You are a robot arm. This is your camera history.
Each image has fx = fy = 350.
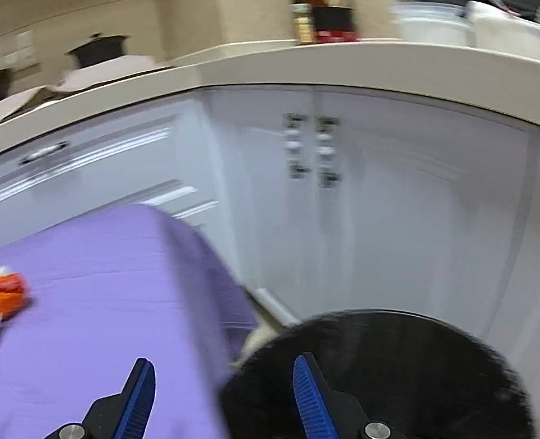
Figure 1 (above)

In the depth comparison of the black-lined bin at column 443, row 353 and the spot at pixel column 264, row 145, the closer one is the black-lined bin at column 443, row 353.
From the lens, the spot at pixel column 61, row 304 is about 24.8 cm away.
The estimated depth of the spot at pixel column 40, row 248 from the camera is 35.4 cm.
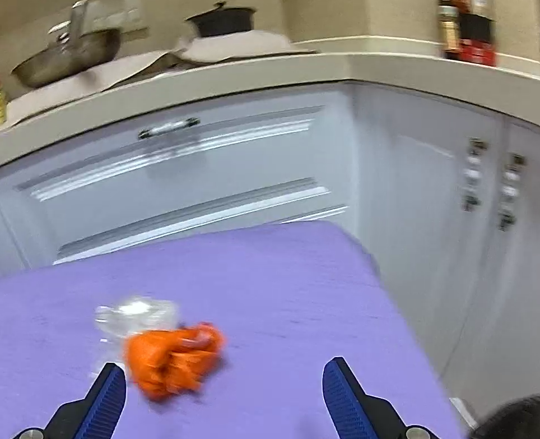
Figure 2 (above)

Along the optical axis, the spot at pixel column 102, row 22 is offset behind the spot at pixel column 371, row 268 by 57.9 cm.
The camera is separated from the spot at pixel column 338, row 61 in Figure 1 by 42.7 cm.
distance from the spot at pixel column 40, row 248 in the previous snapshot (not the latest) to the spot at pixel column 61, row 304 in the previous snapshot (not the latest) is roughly 15.3 cm
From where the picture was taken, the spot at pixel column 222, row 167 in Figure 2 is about 71.3 cm away.
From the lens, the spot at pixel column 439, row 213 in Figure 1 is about 41.1 cm away.
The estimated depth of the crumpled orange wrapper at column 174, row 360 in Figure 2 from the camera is 18.2 cm.
